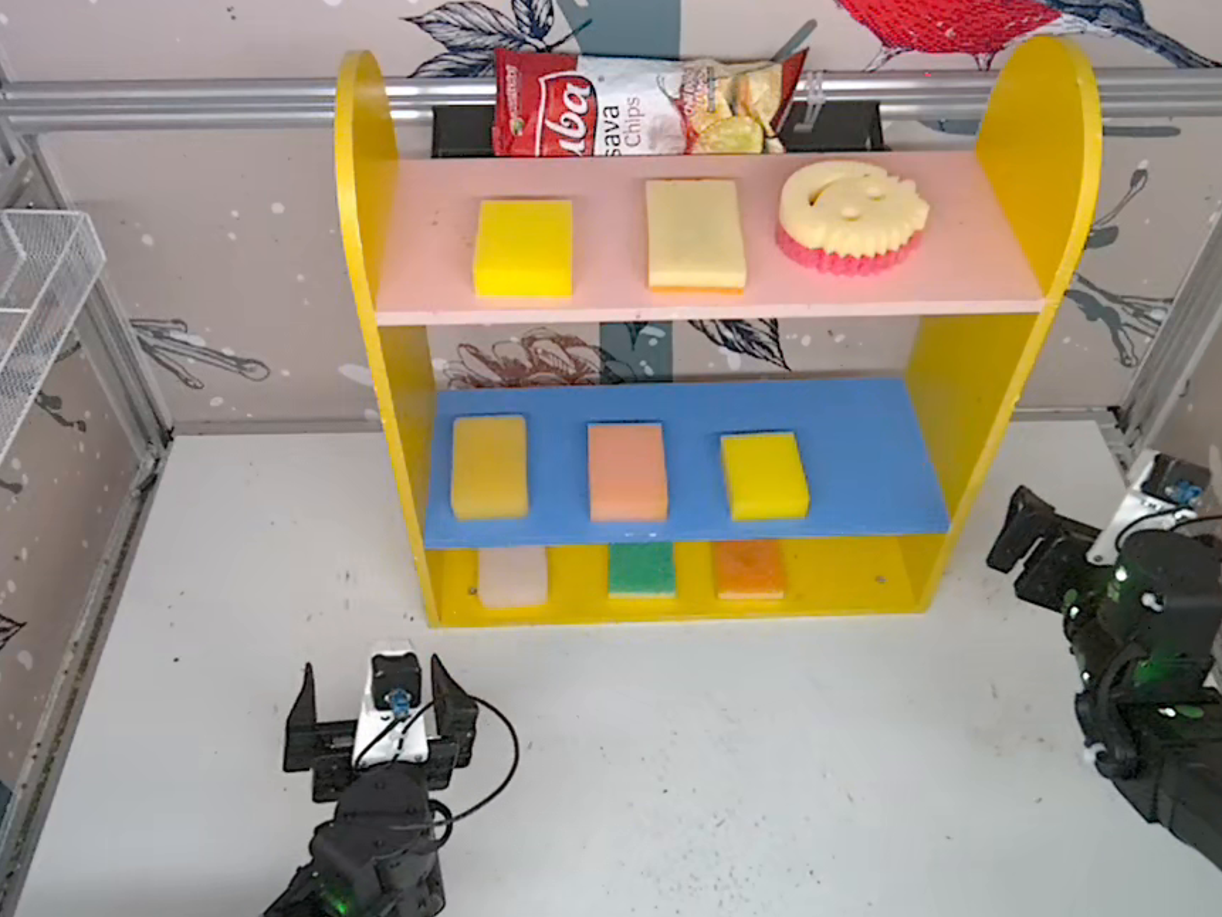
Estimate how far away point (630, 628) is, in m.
1.050
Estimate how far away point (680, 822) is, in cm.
91.8
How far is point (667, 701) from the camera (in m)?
1.002
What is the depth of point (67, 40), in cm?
91.7
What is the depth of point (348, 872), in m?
0.607
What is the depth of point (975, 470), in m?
0.897
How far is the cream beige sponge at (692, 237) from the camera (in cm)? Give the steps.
Edge pixels: (640, 237), (745, 237)
Actual span ~ 7.8 cm
Span in the image = 745 - 640 = 105 px
Focal length ~ 1030 px
Distance = focal length * actual span / span in the image = 1030 * 7.8 / 105 = 76.5 cm
